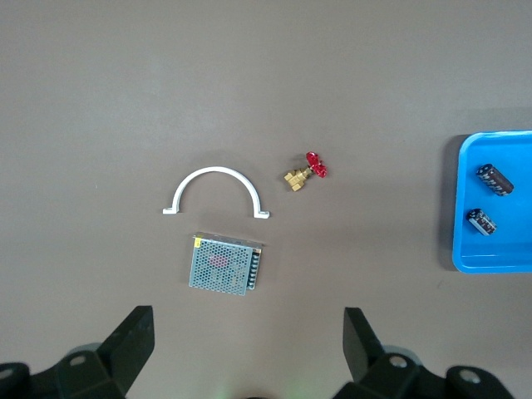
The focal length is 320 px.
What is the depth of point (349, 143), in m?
0.597
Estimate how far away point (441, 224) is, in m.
0.621
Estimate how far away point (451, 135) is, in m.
0.591
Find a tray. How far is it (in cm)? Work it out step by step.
Location: (504, 251)
Endpoints: (492, 132), (492, 273)
Span in pixels = 273 - 132 = 141 px
Real span ~ 26.2 cm
Depth = focal length * real span / span in pixels = 320 * 26.2 / 141 = 59.5 cm
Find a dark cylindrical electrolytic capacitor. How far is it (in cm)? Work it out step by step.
Location: (494, 179)
Endpoints: (481, 166), (508, 193)
Span in pixels = sqrt((508 - 481)**2 + (193 - 166)**2) = 38 px
Real span ~ 6.5 cm
Depth = focal length * real span / span in pixels = 320 * 6.5 / 38 = 54.7 cm
